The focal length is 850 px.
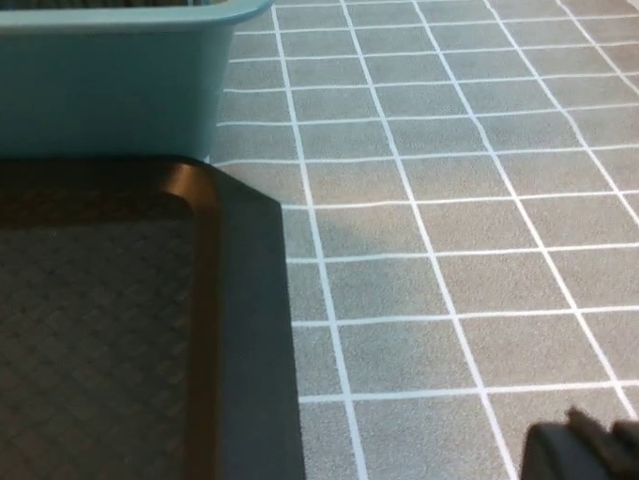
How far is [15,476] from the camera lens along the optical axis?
0.872 feet

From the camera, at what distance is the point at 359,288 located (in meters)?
0.35

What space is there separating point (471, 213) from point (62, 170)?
19.0 centimetres

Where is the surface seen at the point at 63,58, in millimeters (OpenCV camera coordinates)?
(-107, -76, 354)

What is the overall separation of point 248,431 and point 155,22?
17.8 centimetres

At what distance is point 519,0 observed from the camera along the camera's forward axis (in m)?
0.60

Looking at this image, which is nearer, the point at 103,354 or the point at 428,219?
the point at 103,354

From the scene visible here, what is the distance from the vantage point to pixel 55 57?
35.4cm

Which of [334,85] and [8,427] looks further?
[334,85]

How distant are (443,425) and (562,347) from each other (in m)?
0.06

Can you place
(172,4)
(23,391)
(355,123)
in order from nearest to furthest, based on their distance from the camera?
(23,391), (355,123), (172,4)

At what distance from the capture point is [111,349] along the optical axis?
31.3 cm

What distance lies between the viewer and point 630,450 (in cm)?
10.2

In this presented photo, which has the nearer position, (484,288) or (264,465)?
(264,465)

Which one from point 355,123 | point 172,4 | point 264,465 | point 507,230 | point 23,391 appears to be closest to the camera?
point 264,465

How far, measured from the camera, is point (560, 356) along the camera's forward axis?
0.32 meters

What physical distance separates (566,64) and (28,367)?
365 millimetres

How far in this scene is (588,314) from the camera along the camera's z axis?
1.110 ft

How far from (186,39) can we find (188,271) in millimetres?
97

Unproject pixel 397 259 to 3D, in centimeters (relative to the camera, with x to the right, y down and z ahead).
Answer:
(3.3, 0.8, 36.4)

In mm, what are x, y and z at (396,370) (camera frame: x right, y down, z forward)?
(28, 48, 311)

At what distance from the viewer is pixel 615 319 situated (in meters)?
0.34

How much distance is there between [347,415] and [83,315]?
0.11 metres
